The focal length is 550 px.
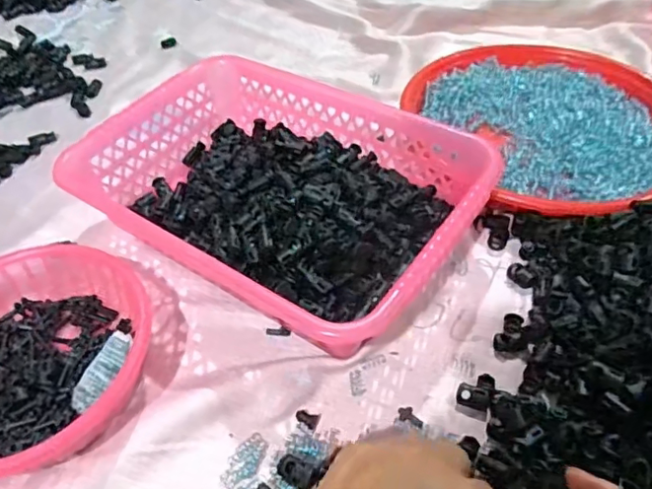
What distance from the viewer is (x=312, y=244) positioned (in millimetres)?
376

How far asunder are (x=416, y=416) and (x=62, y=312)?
278mm

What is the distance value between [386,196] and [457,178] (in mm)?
60

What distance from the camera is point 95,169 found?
0.461 m

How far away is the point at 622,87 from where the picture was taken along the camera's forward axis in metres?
0.556

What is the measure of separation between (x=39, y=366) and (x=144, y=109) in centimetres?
23.9

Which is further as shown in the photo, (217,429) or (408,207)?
(408,207)

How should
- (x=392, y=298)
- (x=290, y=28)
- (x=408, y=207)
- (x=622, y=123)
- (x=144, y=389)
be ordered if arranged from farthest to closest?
(x=290, y=28) → (x=622, y=123) → (x=408, y=207) → (x=144, y=389) → (x=392, y=298)

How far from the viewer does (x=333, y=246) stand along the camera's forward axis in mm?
375

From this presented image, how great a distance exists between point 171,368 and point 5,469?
0.122 metres

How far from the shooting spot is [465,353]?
15.29 inches

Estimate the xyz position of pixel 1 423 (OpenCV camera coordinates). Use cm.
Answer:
(-21.5, 11.9, 35.2)

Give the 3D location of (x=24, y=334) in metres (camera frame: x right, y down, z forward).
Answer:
(-0.229, 0.068, 0.404)

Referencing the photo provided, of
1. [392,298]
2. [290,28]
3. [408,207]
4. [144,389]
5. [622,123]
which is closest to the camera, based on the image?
[392,298]

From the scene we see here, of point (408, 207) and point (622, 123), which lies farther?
point (622, 123)

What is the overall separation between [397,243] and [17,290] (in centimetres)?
29.6

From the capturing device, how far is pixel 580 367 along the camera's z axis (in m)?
0.359

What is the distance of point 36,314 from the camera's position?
0.419 metres

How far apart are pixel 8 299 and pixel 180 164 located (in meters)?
0.195

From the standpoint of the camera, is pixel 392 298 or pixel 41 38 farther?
pixel 41 38

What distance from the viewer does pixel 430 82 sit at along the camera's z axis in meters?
0.573

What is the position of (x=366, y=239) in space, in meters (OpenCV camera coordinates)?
(0.028, -0.004, 0.384)

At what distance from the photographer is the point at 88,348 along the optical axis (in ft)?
1.278
